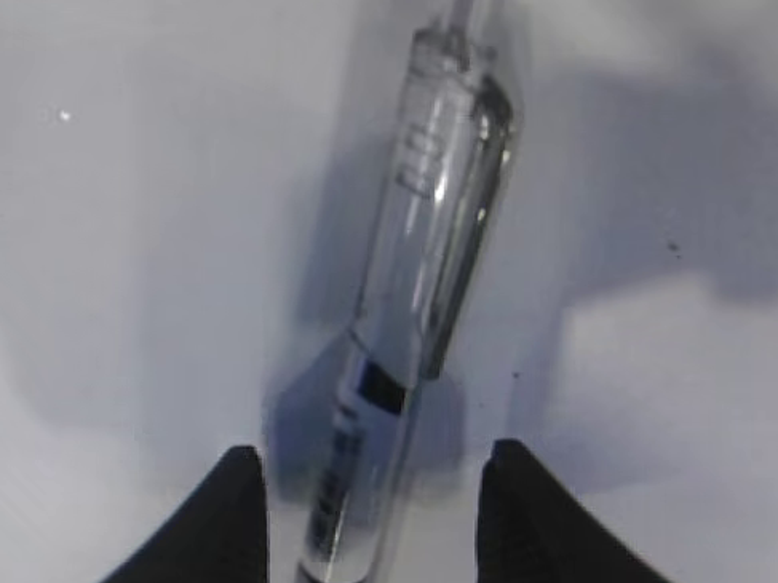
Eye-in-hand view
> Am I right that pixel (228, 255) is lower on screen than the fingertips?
Nope
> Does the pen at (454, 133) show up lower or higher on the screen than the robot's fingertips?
Higher
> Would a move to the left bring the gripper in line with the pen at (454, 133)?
Nope
